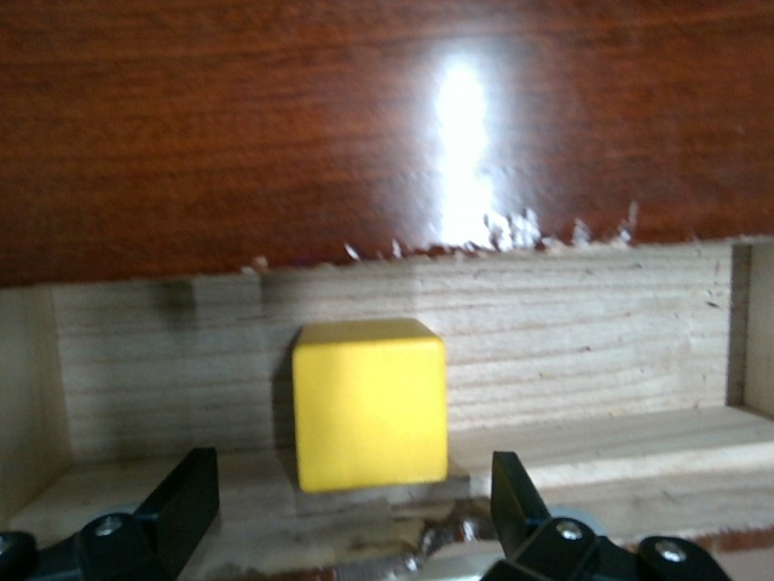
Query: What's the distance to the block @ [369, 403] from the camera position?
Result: 153 mm
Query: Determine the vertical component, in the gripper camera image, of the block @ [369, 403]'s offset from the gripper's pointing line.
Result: Up 24 mm
